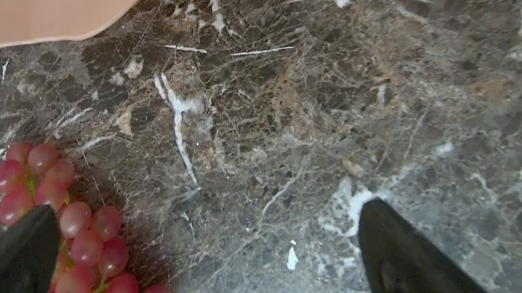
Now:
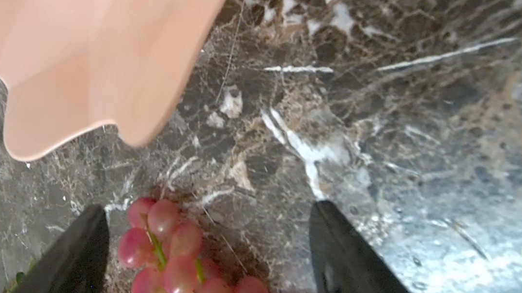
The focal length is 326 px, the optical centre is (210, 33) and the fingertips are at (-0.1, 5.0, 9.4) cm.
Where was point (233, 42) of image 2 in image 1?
[148, 24]
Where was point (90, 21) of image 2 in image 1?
out of view
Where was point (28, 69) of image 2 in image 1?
out of view
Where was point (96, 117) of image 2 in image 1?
[36, 35]
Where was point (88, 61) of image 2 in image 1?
[30, 3]
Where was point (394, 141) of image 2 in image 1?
[231, 98]
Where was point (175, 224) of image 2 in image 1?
[53, 161]
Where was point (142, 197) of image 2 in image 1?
[24, 142]
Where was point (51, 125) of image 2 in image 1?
out of view
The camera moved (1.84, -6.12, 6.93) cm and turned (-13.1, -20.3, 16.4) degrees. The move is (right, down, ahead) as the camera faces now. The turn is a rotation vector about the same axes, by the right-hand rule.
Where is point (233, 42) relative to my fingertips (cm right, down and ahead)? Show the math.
In image 1: (148, 24)
Lens distortion: small
With the camera's turn undone = (148, 24) rotated by (13.1, 20.3, -16.4) degrees = (252, -50)
Disparity in y = -50 - 42 = -92 px
Pixels from centre = -50 - 33 = -83 px
Depth = (focal length * move down - pixels from centre * move ahead) / disparity = (326 * (-6.12) - (-83) * 6.93) / (-92) = (-1995.12 - (-575.19)) / (-92) = -1419.93 / (-92) = 15.4 cm
Right of the camera = (x - centre x) * depth / focal length = (233 - 210) * 15.4 / 326 = 1.1 cm
Down from the camera = (y - centre y) * depth / focal length = (42 - 33) * 15.4 / 326 = 0.4 cm
From the fingertips = (right, down, depth) - fingertips = (1.1, 0.4, 15.4) - (-0.1, 5.0, 9.4) = (1.2, -4.6, 6.0) cm
Between the fingers? no
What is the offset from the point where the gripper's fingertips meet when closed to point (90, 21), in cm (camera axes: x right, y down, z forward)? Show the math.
In image 1: out of view, so can't triangulate
Depth ~ 18.9 cm
Right of the camera = (x - centre x) * depth / focal length = (90 - 210) * 18.9 / 326 = -7.0 cm
Down from the camera = (y - centre y) * depth / focal length = (21 - 33) * 18.9 / 326 = -0.7 cm
From the fingertips = (right, down, depth) - fingertips = (-7.0, -0.7, 18.9) - (-0.1, 5.0, 9.4) = (-6.9, -5.7, 9.5) cm
Between the fingers? no
